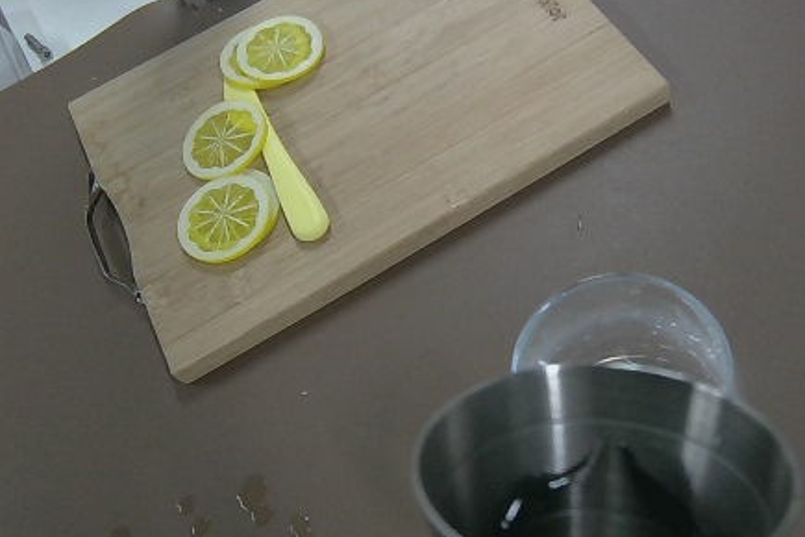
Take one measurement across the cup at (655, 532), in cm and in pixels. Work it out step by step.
Real size ≈ 9.7 cm
Edge pixels: (433, 532), (785, 532)
Apparent size = 785 − 433 = 352 px
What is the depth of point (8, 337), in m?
0.522
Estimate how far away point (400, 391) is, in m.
0.461
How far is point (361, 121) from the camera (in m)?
0.533
